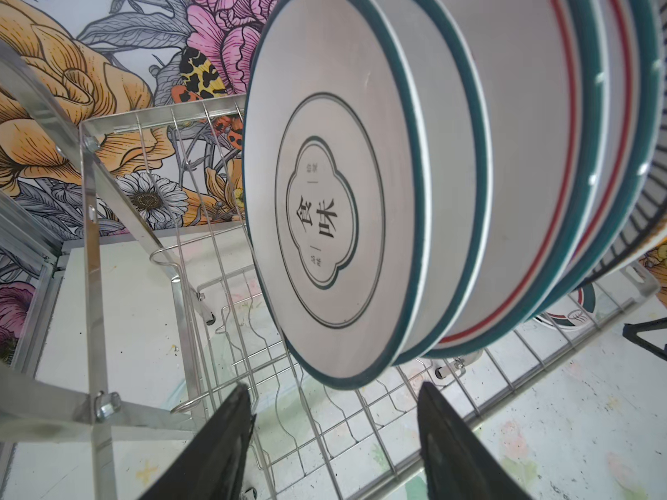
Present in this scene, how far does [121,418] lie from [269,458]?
1.027 feet

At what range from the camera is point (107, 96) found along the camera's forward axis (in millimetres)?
349

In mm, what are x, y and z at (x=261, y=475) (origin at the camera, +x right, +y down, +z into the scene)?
(-92, 270, 371)

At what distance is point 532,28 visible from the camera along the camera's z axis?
8.0cm

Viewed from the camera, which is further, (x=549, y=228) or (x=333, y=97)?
(x=333, y=97)

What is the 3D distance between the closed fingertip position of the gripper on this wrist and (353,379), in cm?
2.9

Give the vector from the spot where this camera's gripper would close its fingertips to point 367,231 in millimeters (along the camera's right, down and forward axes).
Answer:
(13, -55, 15)

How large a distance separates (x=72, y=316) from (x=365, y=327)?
0.532 meters

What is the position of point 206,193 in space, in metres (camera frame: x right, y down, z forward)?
(-0.231, -0.096, 0.512)

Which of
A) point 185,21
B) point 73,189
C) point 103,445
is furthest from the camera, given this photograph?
point 73,189

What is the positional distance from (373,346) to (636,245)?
111mm

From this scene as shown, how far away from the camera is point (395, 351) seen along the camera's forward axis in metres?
0.099

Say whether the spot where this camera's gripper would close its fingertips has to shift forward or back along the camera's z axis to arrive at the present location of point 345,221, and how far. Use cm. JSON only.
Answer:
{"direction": "forward", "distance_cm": 3.0}

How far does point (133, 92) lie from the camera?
0.351 m

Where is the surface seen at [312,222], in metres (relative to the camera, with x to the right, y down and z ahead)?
(-0.011, -0.014, 0.154)

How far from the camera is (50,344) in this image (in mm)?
419

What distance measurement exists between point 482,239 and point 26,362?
2.033 feet

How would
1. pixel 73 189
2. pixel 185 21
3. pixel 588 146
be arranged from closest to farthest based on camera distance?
pixel 588 146 → pixel 185 21 → pixel 73 189

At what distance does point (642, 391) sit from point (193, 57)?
836mm

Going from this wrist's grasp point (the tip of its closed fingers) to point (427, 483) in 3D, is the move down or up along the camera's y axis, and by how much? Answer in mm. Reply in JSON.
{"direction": "down", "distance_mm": 19}

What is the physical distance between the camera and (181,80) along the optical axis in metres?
0.352

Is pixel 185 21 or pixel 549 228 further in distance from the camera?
pixel 185 21

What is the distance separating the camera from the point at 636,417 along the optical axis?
0.459 m

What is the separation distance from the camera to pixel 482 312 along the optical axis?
10.8cm

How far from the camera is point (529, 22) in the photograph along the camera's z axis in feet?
0.262

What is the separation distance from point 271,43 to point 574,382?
2.067 ft
